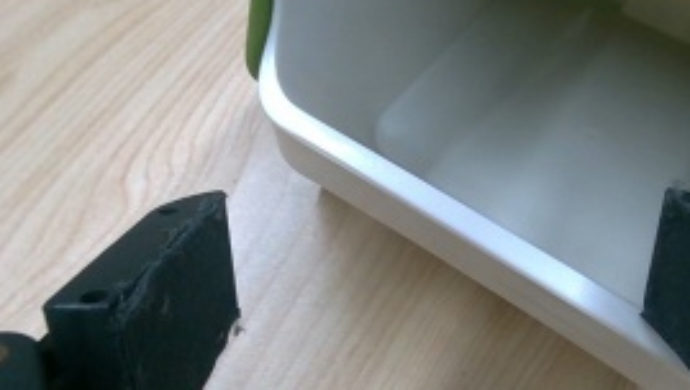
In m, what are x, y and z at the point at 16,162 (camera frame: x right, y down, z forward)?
(-0.114, -0.011, 0.208)

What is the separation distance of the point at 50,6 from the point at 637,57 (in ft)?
0.802

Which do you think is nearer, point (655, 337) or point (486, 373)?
point (655, 337)

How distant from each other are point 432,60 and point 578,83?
0.187 feet

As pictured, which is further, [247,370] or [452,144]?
[452,144]

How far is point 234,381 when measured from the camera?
0.526 feet

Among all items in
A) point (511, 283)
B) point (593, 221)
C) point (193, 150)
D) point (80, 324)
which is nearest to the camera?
point (80, 324)

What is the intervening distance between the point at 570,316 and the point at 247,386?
9.4cm

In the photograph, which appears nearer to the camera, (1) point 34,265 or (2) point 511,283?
(2) point 511,283

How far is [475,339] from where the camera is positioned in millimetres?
162

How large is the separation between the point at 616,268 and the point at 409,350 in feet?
0.235

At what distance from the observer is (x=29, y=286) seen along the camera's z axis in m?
0.181

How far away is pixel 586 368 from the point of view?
155 millimetres

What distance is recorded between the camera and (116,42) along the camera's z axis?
0.239 meters

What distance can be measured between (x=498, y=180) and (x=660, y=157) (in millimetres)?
60

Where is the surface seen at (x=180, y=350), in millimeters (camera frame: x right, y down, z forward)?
(-24, 23, 83)

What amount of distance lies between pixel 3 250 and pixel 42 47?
9.2 cm

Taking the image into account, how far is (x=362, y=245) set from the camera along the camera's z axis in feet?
0.597

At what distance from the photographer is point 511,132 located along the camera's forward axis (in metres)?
0.198

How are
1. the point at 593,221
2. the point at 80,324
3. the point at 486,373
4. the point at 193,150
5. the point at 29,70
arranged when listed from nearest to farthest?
the point at 80,324
the point at 486,373
the point at 593,221
the point at 193,150
the point at 29,70

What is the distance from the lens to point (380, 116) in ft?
0.670

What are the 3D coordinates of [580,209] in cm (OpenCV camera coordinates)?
(8.0, 0.5, 18.0)

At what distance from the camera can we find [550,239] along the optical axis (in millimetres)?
174
